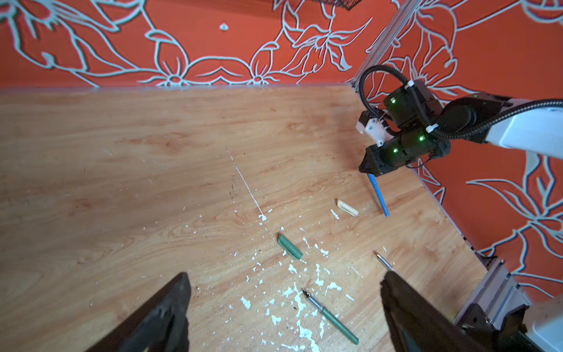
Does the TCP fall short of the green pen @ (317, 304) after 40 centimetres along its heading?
Nope.
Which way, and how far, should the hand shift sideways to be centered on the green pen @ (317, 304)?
2 inches right.
